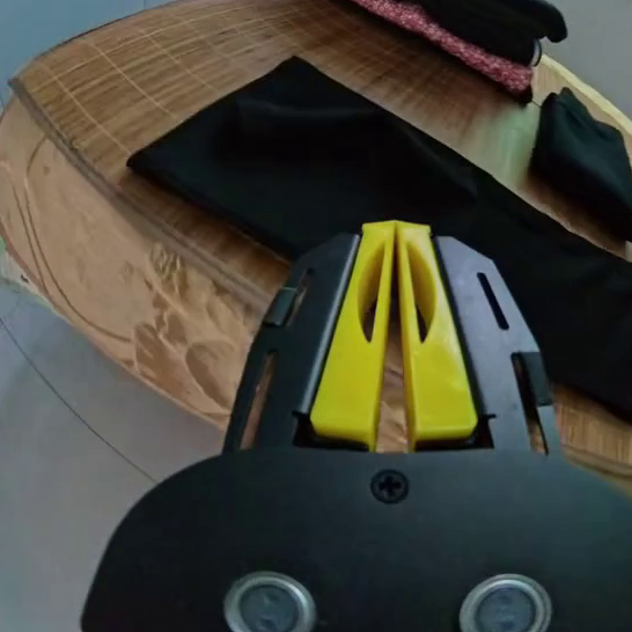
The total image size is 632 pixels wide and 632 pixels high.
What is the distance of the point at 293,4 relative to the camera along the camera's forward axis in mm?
456

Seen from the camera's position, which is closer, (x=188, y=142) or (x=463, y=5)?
(x=188, y=142)

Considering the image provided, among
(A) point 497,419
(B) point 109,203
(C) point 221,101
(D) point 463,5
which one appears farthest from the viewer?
(D) point 463,5

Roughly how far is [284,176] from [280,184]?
0.037 ft

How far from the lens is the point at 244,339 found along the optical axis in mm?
257

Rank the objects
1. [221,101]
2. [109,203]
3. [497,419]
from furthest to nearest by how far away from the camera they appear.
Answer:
[221,101]
[109,203]
[497,419]

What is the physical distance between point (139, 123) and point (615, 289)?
2.088 ft

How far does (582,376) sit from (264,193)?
36.6cm

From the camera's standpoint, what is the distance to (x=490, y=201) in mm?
348

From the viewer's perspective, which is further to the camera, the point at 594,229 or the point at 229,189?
the point at 594,229

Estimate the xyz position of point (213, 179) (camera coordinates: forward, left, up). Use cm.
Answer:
(27.5, 9.7, 11.7)

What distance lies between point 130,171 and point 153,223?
64 millimetres

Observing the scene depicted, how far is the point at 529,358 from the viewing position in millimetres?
69

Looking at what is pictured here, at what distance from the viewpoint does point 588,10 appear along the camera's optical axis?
3.010ft

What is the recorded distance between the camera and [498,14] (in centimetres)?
38.6

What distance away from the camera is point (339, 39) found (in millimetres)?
459

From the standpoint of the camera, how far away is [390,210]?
29.6 centimetres

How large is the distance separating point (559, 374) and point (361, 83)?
47.8cm

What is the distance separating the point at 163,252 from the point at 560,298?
414mm

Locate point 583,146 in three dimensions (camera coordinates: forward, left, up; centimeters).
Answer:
(41.2, -49.8, 29.7)

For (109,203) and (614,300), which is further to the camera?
(614,300)

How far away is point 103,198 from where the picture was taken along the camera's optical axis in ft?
0.838

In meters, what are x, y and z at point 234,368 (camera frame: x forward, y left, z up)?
(0.261, 0.065, -0.043)
